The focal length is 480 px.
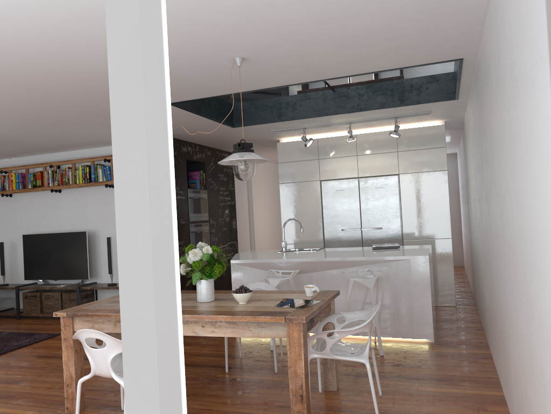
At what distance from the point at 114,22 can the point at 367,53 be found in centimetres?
283

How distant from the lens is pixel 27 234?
7.61 meters

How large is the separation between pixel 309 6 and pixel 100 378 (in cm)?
350

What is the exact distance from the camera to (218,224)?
25.5 ft

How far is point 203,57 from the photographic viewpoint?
3.45 metres

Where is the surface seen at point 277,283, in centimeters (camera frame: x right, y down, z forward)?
(2, 78, 486)

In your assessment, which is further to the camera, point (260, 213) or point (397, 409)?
point (260, 213)

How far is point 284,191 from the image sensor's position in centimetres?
718

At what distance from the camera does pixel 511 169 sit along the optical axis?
90.5 inches

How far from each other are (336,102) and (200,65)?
95.7 inches

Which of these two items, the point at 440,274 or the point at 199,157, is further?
the point at 199,157

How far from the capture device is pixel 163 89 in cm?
108

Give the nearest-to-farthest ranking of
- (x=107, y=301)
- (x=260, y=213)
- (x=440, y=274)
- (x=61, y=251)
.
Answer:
(x=107, y=301) < (x=440, y=274) < (x=61, y=251) < (x=260, y=213)

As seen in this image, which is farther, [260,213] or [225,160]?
[260,213]

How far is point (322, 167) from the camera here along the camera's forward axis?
698cm

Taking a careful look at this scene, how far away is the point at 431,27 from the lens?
10.2 ft

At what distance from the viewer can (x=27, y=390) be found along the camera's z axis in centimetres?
399

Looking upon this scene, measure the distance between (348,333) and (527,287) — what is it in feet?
4.27

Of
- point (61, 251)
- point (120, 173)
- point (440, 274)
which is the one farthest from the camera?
point (61, 251)

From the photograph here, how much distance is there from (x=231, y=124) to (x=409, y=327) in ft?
10.5

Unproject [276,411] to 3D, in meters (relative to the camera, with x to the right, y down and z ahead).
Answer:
(0.01, 1.40, 3.28)

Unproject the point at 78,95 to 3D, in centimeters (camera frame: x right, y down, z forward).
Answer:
(-175, -99, 423)

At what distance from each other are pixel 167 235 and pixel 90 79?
10.5 ft
